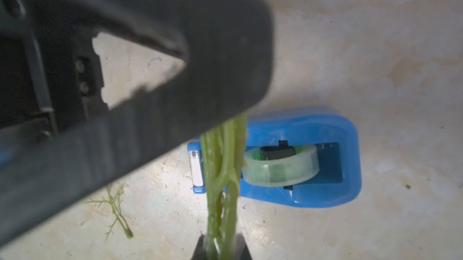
1. How far does the small sprig sit to either side of the jaws? Use m. A rough figure will do.
left by 0.12 m
2. I need the approach-axis distance from the fingertips to the small sprig. Use m. A rough figure will do.
0.11 m
